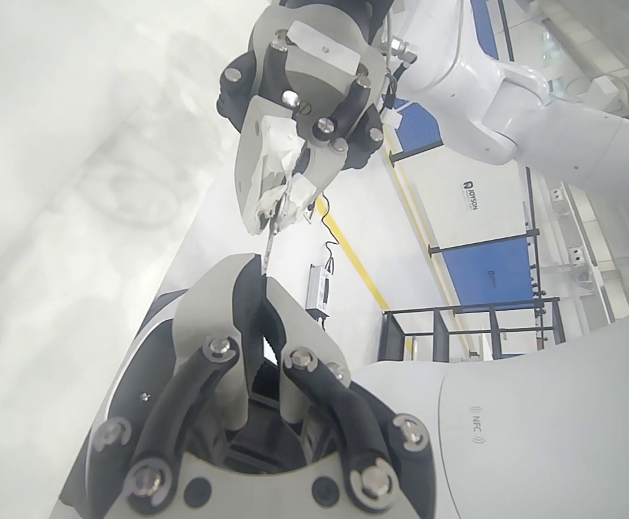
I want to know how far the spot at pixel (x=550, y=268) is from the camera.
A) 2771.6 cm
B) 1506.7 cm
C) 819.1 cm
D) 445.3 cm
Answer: D
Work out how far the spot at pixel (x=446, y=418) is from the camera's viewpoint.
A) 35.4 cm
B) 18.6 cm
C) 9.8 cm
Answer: A
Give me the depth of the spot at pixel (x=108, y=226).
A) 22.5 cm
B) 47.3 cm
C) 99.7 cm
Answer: A
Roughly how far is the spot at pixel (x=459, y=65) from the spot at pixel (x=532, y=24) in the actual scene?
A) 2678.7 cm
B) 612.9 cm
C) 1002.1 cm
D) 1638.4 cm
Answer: B
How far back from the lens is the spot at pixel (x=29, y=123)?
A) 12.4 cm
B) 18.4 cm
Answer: B
